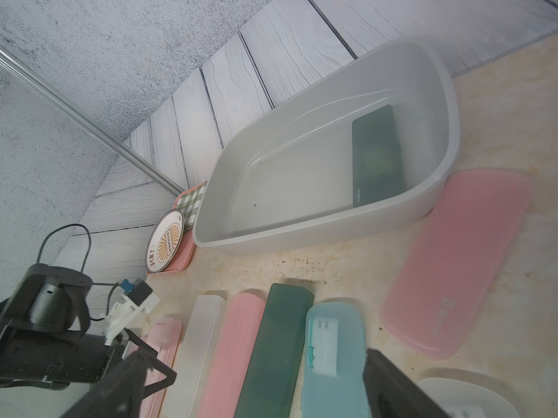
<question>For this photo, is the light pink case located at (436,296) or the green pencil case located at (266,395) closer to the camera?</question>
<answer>the light pink case</answer>
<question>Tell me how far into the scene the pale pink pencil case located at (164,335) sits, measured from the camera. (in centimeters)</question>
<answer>The pale pink pencil case located at (164,335) sits about 48.6 centimeters away.</answer>
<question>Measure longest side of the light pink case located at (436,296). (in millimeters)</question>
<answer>220 millimeters or so.</answer>
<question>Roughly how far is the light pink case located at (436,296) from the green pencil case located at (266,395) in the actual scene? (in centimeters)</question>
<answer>~23.3 centimeters</answer>
